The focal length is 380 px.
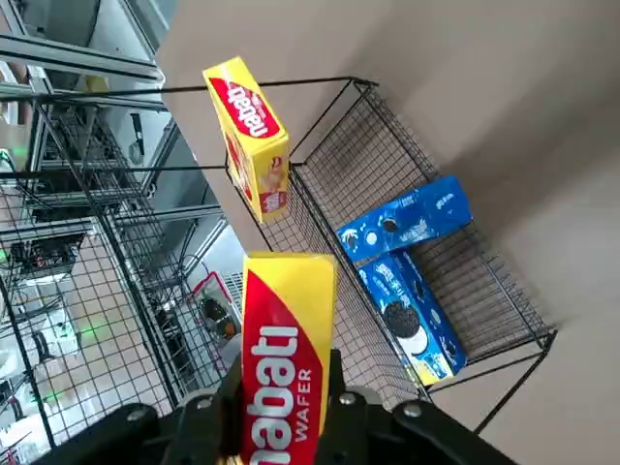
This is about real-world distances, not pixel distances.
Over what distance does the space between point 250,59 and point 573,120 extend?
523 millimetres

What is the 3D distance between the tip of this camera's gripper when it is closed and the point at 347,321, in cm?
48.7

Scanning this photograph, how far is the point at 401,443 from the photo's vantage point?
97 millimetres

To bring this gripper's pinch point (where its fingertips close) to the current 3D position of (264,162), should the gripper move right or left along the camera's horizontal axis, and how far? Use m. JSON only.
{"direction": "left", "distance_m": 0.032}

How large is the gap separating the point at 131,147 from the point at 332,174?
2199mm

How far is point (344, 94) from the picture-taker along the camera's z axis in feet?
1.853

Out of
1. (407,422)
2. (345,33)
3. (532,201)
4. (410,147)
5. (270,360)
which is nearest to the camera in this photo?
(407,422)

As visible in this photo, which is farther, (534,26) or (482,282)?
(482,282)

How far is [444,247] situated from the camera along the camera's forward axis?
0.502 meters

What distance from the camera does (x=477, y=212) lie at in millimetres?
469

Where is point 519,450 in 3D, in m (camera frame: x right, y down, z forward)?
(0.268, 0.279, 0.478)

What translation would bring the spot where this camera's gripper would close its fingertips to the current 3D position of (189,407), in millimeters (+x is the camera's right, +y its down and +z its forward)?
(-26, -5, -49)

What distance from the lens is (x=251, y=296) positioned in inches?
4.97

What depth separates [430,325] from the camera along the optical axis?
0.471 m

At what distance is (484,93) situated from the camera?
0.442m

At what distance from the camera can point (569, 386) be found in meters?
0.431

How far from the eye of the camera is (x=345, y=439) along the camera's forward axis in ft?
0.274

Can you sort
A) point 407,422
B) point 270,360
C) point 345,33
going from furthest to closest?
1. point 345,33
2. point 270,360
3. point 407,422

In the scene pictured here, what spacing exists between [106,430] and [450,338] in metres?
0.467

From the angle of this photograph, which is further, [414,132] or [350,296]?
[350,296]

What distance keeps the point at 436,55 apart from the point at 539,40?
4.47 inches

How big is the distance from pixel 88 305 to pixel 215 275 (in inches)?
19.80

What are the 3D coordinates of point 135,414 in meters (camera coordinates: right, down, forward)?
(-0.048, 0.049, 0.101)

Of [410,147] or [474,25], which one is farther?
[410,147]

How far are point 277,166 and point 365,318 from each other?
339 millimetres

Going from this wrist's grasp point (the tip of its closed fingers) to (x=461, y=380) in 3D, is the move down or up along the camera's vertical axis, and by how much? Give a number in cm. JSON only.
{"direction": "down", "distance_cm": 13.0}

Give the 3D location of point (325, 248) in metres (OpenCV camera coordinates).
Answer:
(0.025, 0.024, 0.634)
